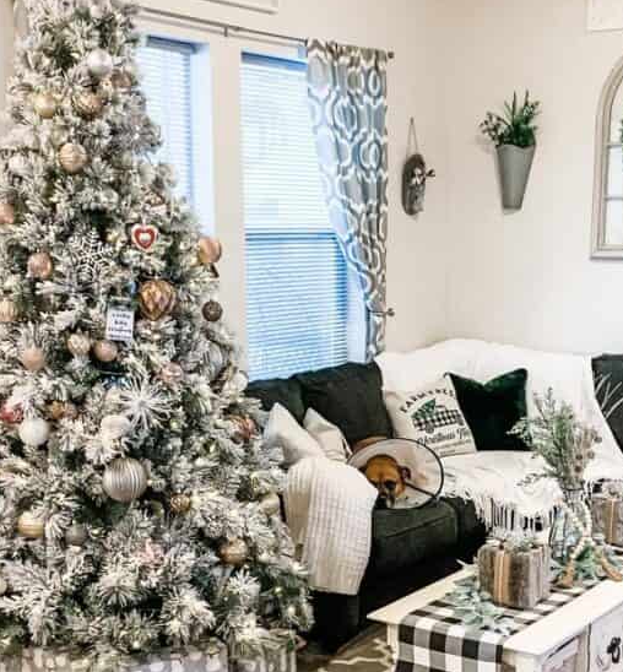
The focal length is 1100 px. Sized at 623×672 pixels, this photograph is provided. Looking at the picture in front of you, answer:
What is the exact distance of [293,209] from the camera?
16.5ft

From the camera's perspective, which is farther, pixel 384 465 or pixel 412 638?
pixel 384 465

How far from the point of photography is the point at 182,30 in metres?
4.28

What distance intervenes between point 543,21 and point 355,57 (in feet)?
3.58

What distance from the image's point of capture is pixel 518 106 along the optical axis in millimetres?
5553

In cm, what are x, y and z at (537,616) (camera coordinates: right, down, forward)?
(63, 78, 305)

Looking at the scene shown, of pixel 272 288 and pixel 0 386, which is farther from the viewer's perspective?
pixel 272 288

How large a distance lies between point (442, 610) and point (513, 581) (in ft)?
0.71

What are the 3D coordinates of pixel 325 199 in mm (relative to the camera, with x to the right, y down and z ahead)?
(66, -626, 5037)

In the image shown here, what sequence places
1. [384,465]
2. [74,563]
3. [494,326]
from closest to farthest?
[74,563] < [384,465] < [494,326]

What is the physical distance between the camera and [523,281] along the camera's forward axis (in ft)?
18.5

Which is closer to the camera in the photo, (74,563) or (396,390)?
(74,563)

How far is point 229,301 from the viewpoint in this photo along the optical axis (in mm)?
4608

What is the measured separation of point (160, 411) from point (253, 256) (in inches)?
72.5

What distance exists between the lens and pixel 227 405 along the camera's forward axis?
130 inches

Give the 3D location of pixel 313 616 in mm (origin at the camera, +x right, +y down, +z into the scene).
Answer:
(8, 946, 3741)

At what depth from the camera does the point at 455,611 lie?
309 cm

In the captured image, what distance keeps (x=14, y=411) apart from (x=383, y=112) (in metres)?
2.81

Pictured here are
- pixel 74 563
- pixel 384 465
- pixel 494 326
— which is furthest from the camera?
pixel 494 326

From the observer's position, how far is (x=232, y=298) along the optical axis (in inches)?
182

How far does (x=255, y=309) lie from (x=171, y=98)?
3.26 feet

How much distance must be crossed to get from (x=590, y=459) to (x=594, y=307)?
6.87 feet

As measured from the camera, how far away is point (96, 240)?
9.98 ft
